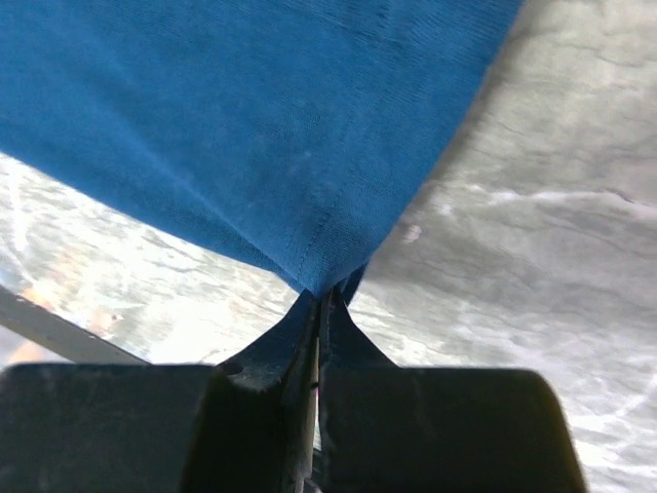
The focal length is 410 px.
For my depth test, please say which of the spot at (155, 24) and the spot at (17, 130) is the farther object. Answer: The spot at (17, 130).
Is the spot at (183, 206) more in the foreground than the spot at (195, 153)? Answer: No.
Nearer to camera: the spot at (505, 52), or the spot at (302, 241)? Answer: The spot at (505, 52).
